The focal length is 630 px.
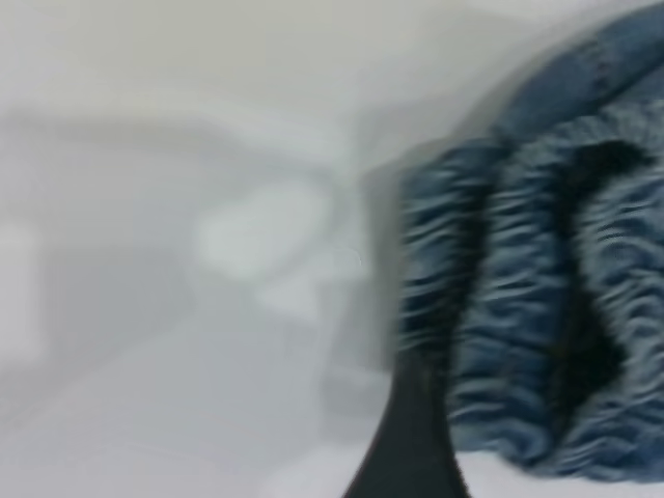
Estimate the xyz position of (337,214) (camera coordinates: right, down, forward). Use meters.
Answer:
(0.000, -0.014, 0.213)

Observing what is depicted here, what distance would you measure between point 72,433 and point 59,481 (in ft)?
0.047

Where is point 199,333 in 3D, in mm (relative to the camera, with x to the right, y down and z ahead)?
(-43, 24, 198)

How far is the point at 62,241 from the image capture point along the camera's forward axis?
0.183 meters

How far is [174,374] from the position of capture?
0.642 feet

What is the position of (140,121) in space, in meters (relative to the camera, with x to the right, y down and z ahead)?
(-0.059, -0.040, 0.189)

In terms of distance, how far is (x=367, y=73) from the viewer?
215mm

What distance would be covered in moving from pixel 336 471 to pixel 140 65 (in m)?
0.144

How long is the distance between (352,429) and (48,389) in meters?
0.097

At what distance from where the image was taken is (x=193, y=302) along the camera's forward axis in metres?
0.197

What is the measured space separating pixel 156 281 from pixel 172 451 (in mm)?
53

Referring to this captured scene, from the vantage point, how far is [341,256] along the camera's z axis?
0.213m

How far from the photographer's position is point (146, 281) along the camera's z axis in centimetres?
19.2

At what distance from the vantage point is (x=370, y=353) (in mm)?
219

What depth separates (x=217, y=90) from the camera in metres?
0.197

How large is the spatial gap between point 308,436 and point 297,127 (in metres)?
0.102

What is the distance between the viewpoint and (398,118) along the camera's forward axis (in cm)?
22.0

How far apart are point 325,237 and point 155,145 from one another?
61 millimetres
